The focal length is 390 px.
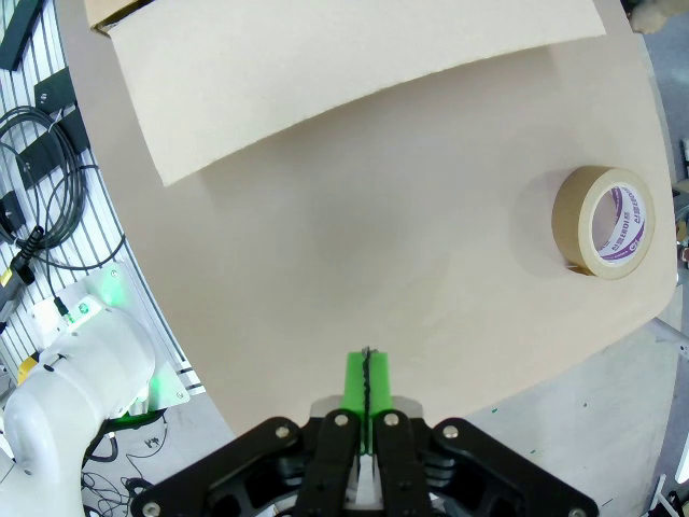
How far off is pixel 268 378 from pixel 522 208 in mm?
307

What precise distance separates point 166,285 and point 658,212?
0.56 metres

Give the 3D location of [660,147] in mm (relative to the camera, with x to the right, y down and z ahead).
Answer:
(372, -143, 327)

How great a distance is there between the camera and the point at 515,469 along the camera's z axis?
8.1cm

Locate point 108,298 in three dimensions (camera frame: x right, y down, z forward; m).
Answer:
(-0.349, 0.045, 0.492)

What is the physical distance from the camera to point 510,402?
148.1 cm

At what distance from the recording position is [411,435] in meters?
0.10

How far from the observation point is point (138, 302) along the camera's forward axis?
19.65 inches

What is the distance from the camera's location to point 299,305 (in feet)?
1.19

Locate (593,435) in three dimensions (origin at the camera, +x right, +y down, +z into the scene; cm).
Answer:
(130.6, 87.9, 158.5)

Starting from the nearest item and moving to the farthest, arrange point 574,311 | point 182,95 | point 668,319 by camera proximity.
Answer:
point 182,95 < point 574,311 < point 668,319

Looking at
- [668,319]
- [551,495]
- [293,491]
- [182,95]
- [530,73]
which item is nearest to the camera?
[551,495]

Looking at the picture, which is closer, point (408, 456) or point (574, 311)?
point (408, 456)

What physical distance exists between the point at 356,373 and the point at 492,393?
330 mm

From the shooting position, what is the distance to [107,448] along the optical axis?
4.406 feet

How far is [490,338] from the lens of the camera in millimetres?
380

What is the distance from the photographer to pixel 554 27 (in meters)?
0.20

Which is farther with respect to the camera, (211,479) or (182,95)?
(182,95)

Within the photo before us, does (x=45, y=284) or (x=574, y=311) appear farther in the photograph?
(x=45, y=284)

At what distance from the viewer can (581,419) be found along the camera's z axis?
1541 mm

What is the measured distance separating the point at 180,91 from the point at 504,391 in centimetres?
42.6

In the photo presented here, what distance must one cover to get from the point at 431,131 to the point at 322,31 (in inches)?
5.96

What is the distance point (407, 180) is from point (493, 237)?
101 mm
